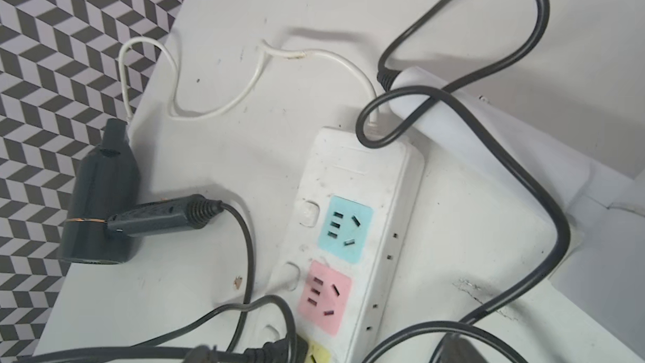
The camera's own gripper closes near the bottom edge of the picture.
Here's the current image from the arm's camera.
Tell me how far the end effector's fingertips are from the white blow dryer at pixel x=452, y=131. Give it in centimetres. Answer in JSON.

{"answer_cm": 14.2}

